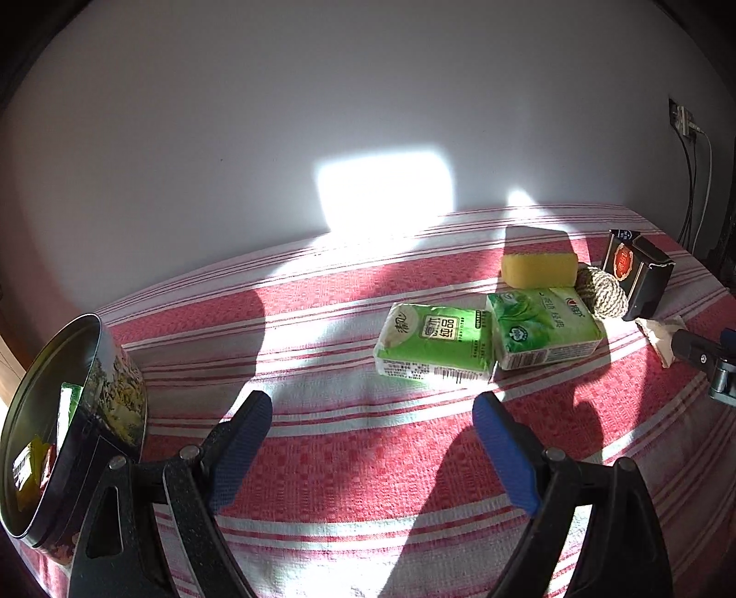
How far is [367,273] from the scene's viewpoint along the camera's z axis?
0.894 feet

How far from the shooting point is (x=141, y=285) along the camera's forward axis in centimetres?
37.4

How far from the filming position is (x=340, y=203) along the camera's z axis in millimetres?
348

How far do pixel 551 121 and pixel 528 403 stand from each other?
1.326 ft

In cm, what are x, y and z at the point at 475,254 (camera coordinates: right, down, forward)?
(10.8, -6.4, 27.3)

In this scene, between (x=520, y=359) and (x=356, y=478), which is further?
(x=520, y=359)

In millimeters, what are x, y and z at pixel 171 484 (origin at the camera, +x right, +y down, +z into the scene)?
(-52, 44, 51)

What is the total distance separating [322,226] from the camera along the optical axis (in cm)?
36.6

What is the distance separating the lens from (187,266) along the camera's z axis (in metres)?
0.371

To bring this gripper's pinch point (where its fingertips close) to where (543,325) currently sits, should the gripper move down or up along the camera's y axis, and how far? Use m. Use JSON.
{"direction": "up", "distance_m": 0.029}

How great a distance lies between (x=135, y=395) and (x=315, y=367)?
0.158 meters

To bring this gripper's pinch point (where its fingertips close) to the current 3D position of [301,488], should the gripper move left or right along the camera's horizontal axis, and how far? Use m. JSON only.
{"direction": "left", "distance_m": 0.036}

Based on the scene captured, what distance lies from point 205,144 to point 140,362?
271 millimetres

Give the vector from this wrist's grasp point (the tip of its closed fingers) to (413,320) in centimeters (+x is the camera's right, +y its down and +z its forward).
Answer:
(2.7, -3.3, 4.3)

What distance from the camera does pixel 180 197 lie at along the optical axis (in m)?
0.301

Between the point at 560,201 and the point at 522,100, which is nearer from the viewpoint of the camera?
the point at 522,100

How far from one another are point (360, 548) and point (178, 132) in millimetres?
446

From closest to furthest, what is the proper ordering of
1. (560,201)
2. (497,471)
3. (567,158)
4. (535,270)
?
(497,471) < (535,270) < (567,158) < (560,201)

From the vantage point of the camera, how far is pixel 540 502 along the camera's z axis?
5.3 cm

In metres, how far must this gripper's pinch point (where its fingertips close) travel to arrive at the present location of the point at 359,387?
0.043

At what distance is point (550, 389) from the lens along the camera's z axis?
146 millimetres

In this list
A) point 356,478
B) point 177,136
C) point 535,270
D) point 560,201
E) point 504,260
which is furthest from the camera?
point 560,201

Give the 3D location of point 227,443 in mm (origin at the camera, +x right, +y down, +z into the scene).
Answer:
(-45, 40, 75)

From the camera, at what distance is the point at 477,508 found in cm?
10.6

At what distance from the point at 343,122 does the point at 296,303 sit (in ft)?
0.733

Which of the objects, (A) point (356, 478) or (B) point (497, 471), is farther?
(A) point (356, 478)

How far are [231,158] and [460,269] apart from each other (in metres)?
0.304
